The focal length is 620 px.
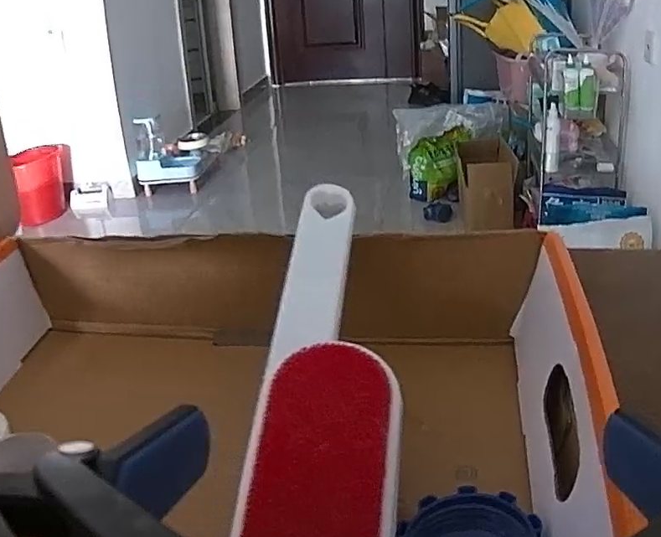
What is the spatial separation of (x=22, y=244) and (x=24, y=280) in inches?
0.93

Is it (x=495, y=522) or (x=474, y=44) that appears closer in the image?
(x=495, y=522)

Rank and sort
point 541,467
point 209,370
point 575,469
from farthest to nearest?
point 209,370, point 541,467, point 575,469

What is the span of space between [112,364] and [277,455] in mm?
179

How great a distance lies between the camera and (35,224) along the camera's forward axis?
8.888 ft

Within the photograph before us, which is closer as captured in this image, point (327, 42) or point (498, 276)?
point (498, 276)

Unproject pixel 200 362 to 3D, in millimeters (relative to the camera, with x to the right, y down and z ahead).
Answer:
(-76, 54, 354)

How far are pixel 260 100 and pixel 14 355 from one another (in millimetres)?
4125

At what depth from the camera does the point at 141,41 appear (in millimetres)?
2786

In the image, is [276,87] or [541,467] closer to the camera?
[541,467]

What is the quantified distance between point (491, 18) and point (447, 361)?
7.692 feet

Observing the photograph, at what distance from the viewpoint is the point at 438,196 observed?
241.2 centimetres

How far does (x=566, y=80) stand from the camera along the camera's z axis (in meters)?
1.585

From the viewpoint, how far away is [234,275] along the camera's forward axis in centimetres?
34.9

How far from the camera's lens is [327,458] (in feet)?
0.704

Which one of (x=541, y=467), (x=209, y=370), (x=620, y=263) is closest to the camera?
(x=541, y=467)

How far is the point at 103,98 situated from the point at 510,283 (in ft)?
8.673

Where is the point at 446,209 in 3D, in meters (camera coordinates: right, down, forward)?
(0.428, -0.222, 2.289)

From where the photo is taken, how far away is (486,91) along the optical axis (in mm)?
2677

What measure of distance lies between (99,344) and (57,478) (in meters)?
0.318

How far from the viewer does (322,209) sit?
32.4cm

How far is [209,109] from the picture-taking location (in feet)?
12.278

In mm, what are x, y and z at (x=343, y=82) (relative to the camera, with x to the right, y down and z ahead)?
(81, -1391, 4544)
